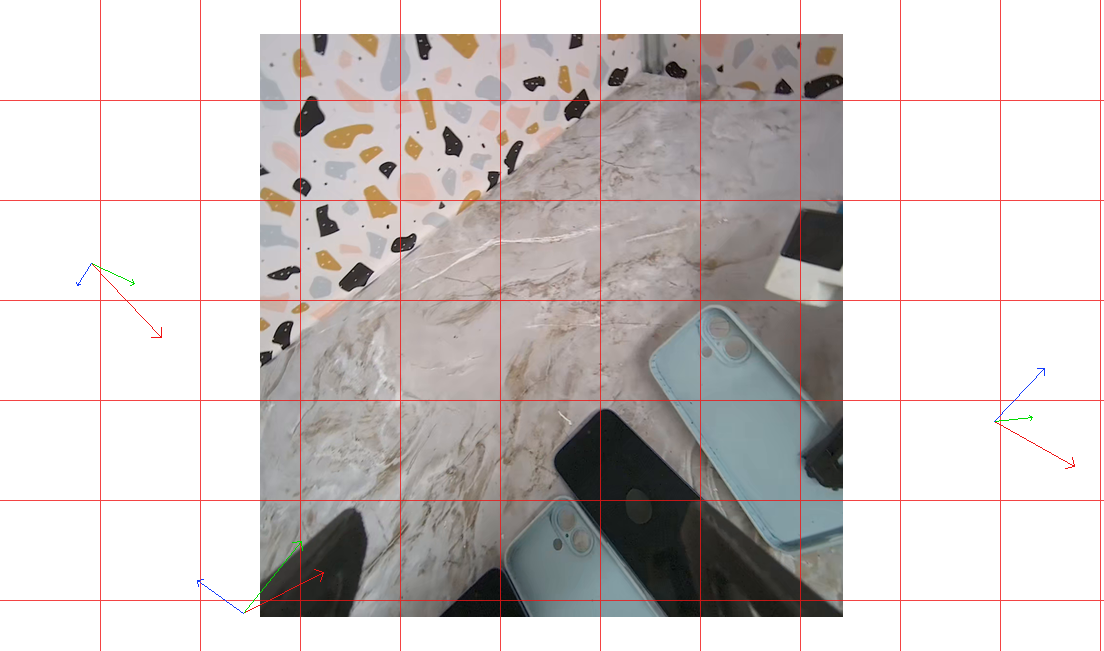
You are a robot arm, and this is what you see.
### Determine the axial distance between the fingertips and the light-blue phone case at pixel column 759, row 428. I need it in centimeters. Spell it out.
eleven centimetres

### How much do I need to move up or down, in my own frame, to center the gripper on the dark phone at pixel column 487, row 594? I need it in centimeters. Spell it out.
down nineteen centimetres

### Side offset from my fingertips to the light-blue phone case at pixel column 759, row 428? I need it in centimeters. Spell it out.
right sixteen centimetres

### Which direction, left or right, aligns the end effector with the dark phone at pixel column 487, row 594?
left

